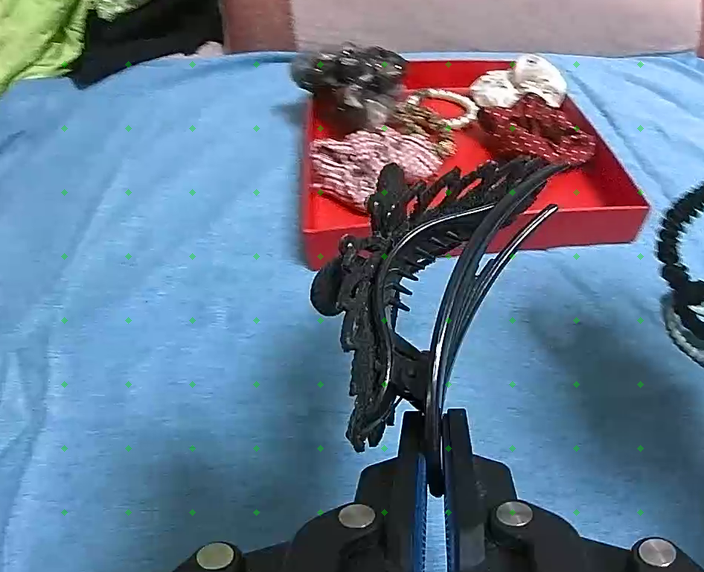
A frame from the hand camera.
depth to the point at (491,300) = 26.6 centimetres
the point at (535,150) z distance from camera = 31.1 centimetres
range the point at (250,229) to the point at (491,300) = 17.3 centimetres
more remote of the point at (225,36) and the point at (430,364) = the point at (225,36)
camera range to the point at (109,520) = 19.2 centimetres
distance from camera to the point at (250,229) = 32.1 centimetres
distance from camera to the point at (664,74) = 47.8 centimetres
